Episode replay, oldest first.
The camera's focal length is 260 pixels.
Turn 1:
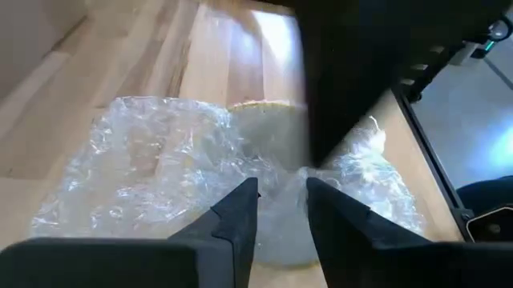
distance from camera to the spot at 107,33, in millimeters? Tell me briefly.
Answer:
It's roughly 326mm from the lens.
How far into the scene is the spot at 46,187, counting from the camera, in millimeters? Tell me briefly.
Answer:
The spot at 46,187 sits about 200mm away.
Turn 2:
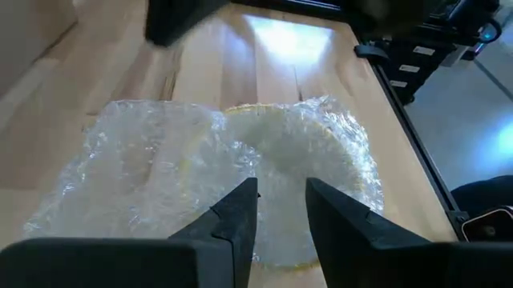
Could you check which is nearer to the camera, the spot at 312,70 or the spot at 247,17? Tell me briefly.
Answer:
Going with the spot at 312,70.
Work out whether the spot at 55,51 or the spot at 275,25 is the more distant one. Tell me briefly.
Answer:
Looks like the spot at 275,25.
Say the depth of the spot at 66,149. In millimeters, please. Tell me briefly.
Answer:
Depth: 223mm.
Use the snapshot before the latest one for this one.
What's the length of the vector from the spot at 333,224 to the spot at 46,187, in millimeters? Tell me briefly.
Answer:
Somewhere around 224mm.
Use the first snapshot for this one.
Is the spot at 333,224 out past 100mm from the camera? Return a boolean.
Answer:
false
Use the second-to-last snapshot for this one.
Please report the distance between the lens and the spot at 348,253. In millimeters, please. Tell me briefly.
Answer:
66mm from the camera.
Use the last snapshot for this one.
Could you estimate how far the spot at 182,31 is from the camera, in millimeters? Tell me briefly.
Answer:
143mm from the camera.
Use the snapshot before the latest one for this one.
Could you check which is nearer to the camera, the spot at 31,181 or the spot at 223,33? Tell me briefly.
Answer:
The spot at 31,181.
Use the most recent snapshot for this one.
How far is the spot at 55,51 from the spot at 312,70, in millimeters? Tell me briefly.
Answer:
It's about 320mm.
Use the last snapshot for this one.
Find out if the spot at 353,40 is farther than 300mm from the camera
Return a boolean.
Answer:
true
